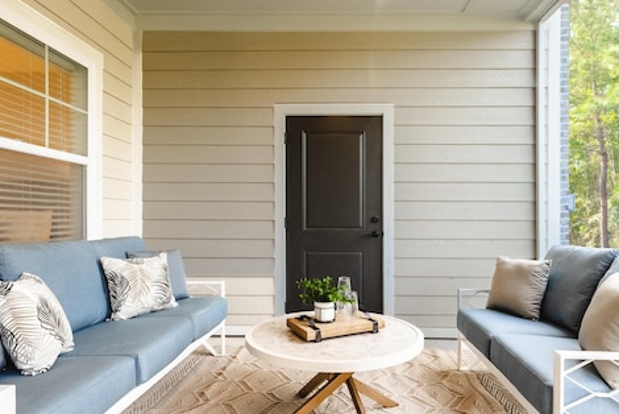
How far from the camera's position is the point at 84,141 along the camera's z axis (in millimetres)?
3195

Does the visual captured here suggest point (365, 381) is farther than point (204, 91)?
No

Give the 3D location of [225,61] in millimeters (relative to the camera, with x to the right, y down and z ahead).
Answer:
(-754, -1317, 3815)

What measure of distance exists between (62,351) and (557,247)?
3.10 metres

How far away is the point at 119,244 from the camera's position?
299cm

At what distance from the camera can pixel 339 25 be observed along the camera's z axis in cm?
373

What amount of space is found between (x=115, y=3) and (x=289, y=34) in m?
1.46

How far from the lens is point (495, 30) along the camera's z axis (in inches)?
143

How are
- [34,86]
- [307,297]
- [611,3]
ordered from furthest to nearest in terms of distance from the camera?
1. [611,3]
2. [34,86]
3. [307,297]

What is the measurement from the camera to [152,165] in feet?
12.6

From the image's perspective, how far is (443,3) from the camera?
350 centimetres

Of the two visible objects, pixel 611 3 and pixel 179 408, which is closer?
pixel 179 408

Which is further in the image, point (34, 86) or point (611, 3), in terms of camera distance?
point (611, 3)

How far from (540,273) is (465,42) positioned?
2191 mm

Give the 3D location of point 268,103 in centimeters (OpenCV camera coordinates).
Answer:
(-37, -93, 378)

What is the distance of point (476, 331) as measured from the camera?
2.43 metres

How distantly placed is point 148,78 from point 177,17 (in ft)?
1.98

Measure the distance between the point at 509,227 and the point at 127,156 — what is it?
3.46 metres

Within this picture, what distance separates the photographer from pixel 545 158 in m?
3.52

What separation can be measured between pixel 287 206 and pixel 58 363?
226 centimetres

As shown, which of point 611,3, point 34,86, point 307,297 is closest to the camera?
point 307,297

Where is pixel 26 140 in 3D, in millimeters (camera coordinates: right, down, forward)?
(-1748, -407, 2638)

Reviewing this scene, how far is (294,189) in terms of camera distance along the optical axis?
12.2ft
